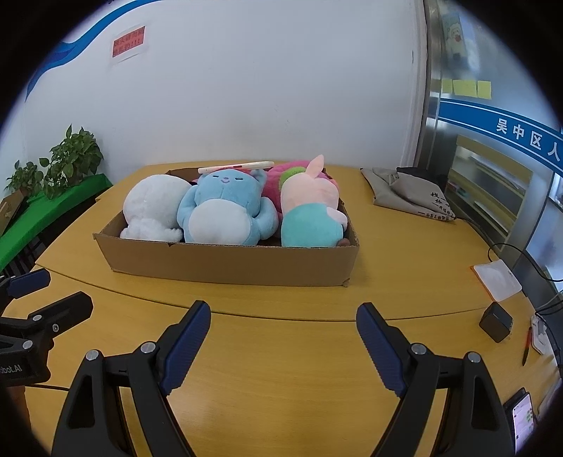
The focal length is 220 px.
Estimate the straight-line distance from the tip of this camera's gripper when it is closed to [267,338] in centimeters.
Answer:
16.2

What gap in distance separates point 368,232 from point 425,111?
0.771 m

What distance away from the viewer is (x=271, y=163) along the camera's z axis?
1.290 ft

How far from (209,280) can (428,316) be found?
14.40 inches

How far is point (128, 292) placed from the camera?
29.8 cm

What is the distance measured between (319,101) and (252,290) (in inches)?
32.27

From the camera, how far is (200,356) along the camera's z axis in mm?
232

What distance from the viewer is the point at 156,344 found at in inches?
2.84

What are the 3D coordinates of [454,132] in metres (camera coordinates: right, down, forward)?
(0.721, -0.468, 0.608)

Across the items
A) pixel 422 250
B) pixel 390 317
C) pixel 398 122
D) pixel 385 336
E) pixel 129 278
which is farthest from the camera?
pixel 398 122

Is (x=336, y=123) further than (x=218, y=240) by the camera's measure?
Yes

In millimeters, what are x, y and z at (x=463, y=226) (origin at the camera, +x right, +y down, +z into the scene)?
(617, -58, 547)

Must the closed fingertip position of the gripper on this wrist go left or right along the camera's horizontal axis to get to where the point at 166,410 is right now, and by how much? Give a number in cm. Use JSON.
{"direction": "left", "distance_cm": 3.7}

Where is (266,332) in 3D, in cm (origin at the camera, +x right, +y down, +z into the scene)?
(-2.2, 11.8, 27.0)

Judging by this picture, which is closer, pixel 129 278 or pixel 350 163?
pixel 129 278

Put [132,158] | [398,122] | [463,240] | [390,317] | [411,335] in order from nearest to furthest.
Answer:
[411,335] < [390,317] < [463,240] < [398,122] < [132,158]

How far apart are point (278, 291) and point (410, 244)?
33.5 centimetres

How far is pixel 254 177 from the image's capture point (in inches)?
15.17

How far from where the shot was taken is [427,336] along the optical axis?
255 mm

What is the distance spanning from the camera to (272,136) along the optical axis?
865 millimetres

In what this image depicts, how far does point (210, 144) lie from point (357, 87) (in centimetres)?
70.7

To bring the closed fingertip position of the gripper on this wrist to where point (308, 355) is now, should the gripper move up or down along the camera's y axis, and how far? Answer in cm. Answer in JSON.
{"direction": "down", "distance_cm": 10.4}

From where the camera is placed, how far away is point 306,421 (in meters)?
0.174

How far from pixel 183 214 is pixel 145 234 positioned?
0.253 feet

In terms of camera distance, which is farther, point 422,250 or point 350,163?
point 350,163

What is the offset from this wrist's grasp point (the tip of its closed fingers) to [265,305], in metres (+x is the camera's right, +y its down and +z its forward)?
(-0.027, 0.054, 0.177)

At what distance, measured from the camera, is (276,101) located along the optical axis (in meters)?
0.770
